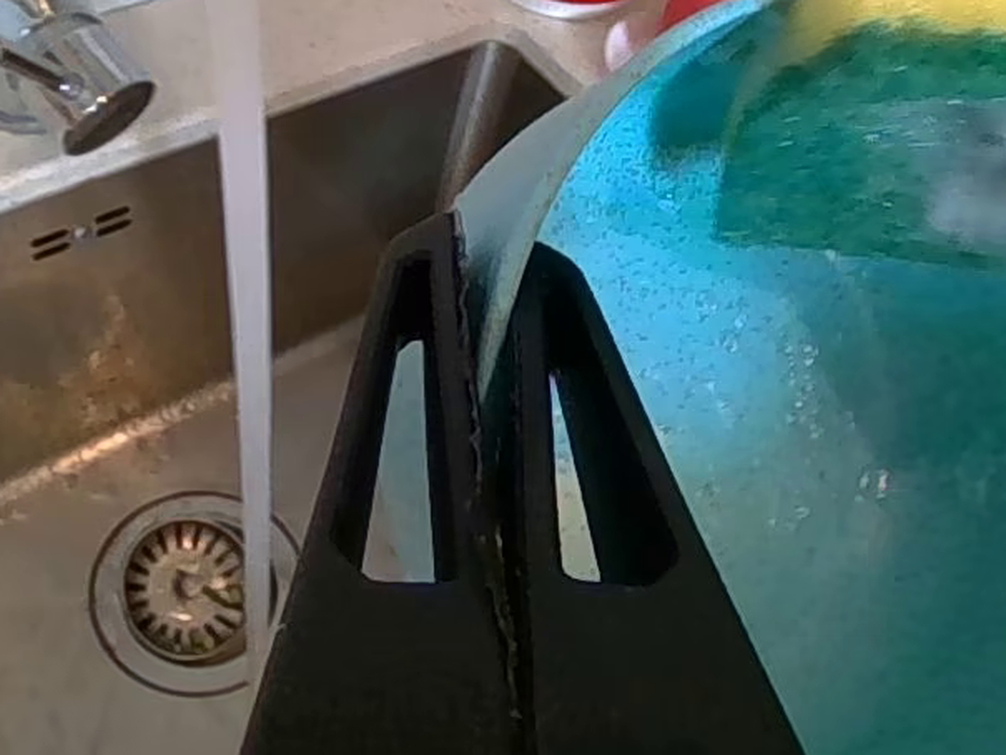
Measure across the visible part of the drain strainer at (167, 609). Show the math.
Actual size ≈ 10.6 cm
Edges: (167, 498), (167, 690)
Apparent size = 690 − 498 = 192 px
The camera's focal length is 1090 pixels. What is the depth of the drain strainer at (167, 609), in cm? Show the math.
Depth = focal length × actual size / apparent size = 1090 × 10.6 / 192 = 60.2 cm
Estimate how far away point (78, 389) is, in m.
0.58
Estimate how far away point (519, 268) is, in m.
0.11
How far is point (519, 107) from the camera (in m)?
0.57
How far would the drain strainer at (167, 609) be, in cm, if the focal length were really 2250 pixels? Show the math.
Depth = focal length × actual size / apparent size = 2250 × 10.6 / 192 = 124.2 cm
